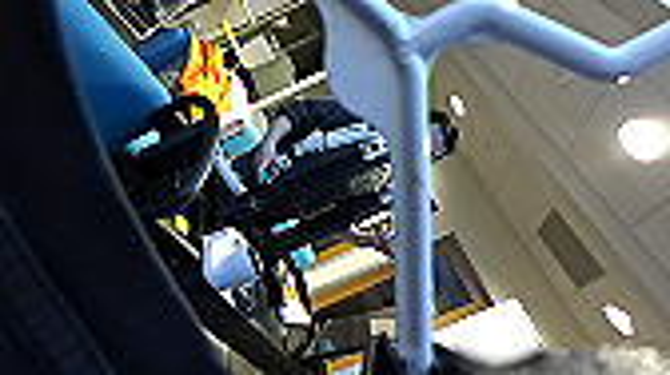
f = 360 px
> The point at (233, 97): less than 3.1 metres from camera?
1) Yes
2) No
1
